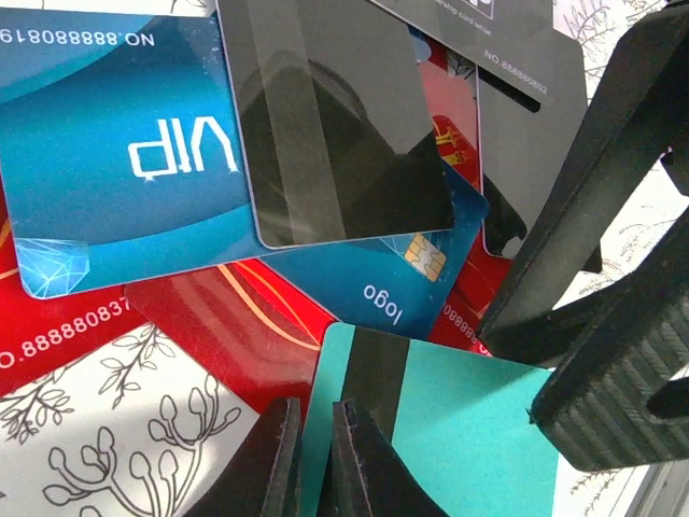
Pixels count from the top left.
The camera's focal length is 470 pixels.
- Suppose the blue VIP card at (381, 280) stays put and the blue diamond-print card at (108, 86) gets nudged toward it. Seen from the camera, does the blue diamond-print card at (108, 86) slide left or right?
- Right
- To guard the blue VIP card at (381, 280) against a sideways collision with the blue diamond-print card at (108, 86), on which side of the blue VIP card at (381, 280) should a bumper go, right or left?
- Left
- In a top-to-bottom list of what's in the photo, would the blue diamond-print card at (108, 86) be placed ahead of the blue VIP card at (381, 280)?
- Yes
